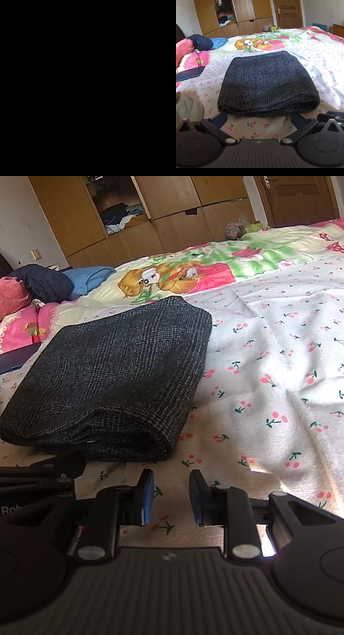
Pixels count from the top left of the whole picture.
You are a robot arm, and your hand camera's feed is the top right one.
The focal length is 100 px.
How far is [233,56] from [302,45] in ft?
1.349

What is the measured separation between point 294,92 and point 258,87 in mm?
88

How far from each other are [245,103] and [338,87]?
261 mm

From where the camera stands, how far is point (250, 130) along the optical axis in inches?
6.46

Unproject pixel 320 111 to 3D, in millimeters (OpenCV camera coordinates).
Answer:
(129, 55, 168)

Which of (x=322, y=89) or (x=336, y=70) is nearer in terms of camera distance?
(x=322, y=89)

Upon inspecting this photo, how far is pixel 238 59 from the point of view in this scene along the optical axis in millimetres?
285

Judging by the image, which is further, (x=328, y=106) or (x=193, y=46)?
(x=193, y=46)

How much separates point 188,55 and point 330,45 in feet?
3.373

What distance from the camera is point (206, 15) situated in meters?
1.475

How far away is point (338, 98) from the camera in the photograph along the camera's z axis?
179mm

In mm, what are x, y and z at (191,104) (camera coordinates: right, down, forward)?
(-181, 50, 205)

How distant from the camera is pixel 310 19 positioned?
6.634ft

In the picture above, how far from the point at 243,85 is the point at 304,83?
0.137 metres

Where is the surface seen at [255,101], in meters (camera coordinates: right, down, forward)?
(-0.009, 0.033, 0.184)

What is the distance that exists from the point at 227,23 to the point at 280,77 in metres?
2.216

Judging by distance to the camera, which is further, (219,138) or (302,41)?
(302,41)

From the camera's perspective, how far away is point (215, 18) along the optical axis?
158.0 cm

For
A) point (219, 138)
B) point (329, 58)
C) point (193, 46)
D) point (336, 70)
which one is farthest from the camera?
point (193, 46)

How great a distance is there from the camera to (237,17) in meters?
1.656

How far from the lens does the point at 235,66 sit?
0.858 ft

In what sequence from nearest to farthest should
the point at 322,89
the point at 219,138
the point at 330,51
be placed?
the point at 219,138 < the point at 322,89 < the point at 330,51

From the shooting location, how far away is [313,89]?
167mm
